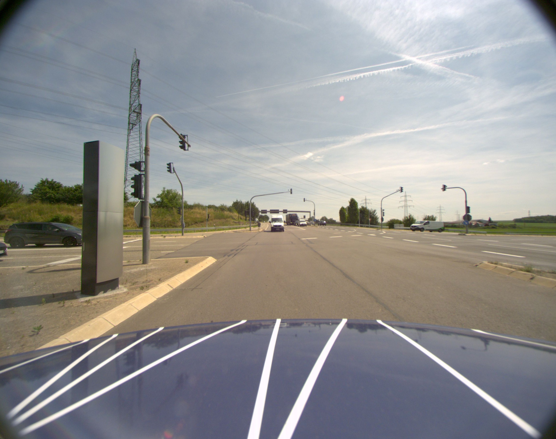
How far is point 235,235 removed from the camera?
79.1 feet

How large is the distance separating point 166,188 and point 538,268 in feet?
159

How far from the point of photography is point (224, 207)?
5196cm

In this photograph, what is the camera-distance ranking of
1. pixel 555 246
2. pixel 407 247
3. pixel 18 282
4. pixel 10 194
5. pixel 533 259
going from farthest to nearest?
1. pixel 10 194
2. pixel 555 246
3. pixel 407 247
4. pixel 533 259
5. pixel 18 282

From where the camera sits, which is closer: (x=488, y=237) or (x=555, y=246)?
(x=555, y=246)

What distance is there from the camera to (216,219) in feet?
141

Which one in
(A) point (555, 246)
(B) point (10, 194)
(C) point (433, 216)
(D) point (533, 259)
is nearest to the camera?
(D) point (533, 259)

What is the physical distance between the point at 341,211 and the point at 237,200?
4121cm

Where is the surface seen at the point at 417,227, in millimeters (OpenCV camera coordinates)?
(23072, 1004, 32523)

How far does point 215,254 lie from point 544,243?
24.3 meters

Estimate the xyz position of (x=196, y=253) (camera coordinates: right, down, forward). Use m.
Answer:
(-4.52, 1.75, 10.69)

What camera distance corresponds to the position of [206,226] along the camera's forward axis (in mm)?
38537

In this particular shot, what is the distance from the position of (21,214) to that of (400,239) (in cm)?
4921

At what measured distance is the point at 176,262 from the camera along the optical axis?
296 inches

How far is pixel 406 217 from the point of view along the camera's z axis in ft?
209

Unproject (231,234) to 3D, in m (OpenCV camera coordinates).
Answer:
(-6.09, 1.69, 25.12)

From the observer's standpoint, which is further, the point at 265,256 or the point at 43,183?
the point at 43,183

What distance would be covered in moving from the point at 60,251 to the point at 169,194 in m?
31.4

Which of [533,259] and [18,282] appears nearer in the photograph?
[18,282]

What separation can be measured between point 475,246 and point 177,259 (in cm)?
1707

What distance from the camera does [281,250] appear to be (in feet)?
35.2

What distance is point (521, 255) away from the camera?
925 centimetres

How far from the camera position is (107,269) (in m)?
3.92
